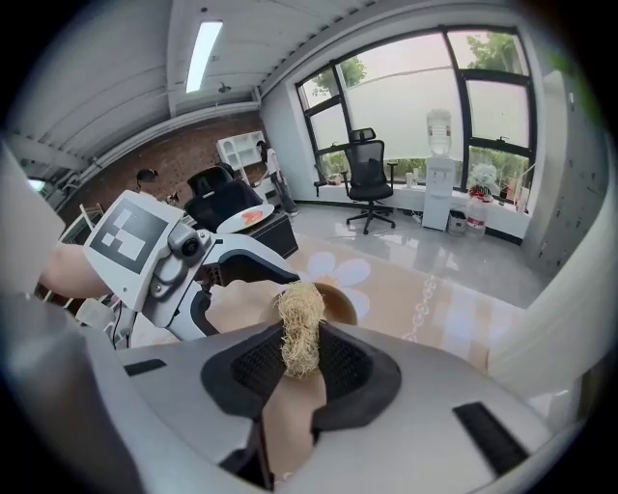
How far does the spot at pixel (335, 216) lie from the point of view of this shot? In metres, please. 2.47
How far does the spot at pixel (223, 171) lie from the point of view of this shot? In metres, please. 0.97
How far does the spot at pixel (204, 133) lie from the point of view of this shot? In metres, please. 2.13
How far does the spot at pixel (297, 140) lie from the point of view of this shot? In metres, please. 2.51
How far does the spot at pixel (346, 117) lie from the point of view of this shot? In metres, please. 1.85
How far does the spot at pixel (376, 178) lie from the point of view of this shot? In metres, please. 1.71
